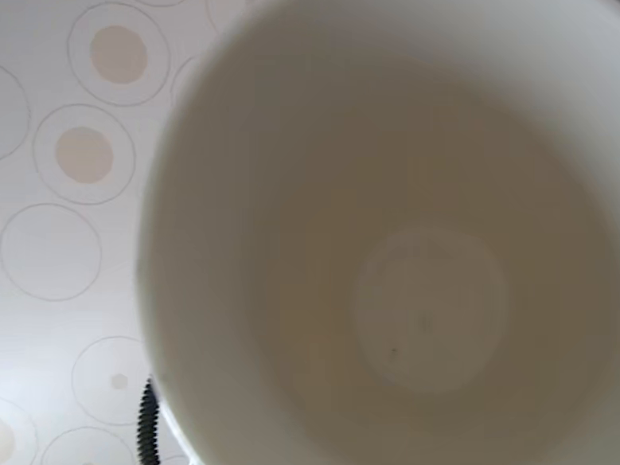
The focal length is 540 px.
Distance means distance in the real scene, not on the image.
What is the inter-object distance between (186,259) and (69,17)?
69.5 cm

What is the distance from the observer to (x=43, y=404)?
0.73 metres

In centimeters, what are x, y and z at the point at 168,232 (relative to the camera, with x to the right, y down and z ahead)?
(-1.7, 0.0, 7.8)

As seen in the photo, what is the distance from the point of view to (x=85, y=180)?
27.87 inches

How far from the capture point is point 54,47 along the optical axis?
70.1cm

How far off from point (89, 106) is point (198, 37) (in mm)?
141

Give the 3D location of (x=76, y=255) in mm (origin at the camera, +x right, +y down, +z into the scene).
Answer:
(-255, 30, 715)

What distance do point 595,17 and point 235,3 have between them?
65.9cm

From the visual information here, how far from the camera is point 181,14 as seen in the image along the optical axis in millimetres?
689

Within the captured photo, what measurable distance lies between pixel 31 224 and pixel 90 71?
17.5 centimetres

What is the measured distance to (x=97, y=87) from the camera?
701 millimetres

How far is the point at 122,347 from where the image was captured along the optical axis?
0.72m

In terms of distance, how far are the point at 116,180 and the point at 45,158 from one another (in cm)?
7.4

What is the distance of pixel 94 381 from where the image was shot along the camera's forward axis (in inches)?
28.46

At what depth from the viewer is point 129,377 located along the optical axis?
2.363 feet

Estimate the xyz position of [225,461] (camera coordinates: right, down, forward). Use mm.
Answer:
(-10, 26, 69)

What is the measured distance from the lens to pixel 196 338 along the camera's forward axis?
0.08 meters

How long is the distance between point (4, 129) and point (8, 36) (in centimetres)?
9.3
